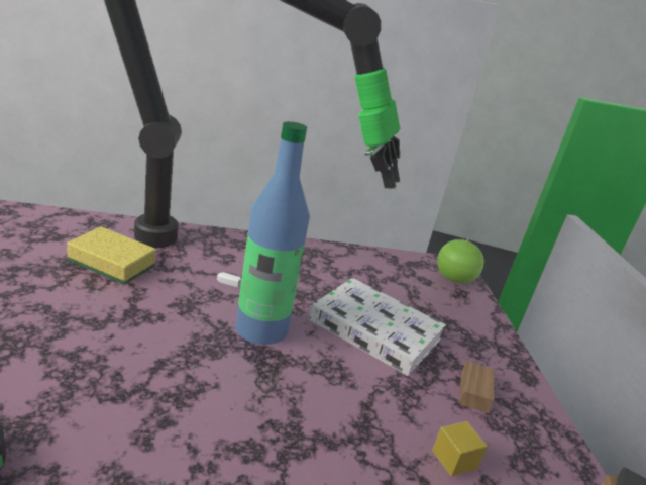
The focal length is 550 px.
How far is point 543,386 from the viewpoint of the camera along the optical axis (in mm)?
792

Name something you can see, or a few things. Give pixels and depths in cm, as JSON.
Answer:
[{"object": "sponge", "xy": [111, 255], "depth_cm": 82.9}, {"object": "block", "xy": [476, 387], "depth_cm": 72.7}, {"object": "plug", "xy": [229, 279], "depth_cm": 86.7}, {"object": "bottle", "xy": [275, 246], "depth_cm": 68.8}]

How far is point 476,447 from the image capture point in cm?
61.1

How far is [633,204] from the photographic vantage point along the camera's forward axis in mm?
2069

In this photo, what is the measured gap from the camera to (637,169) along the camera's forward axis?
78.72 inches

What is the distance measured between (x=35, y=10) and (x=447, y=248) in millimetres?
923

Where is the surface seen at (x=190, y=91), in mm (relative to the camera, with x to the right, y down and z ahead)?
(-285, -324, 1180)

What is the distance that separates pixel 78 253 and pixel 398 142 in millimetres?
542

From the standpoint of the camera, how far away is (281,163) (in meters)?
0.67

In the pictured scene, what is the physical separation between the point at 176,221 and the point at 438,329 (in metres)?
0.48

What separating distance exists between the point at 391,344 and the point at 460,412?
127mm

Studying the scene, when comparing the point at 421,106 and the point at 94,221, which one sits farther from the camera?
the point at 421,106

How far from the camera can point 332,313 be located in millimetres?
807

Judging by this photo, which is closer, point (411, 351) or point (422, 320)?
point (411, 351)

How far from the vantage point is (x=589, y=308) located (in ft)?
3.28

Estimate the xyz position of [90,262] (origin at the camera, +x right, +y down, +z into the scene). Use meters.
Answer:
(-0.353, 0.030, 0.833)

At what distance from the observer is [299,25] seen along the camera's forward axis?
1.13 metres
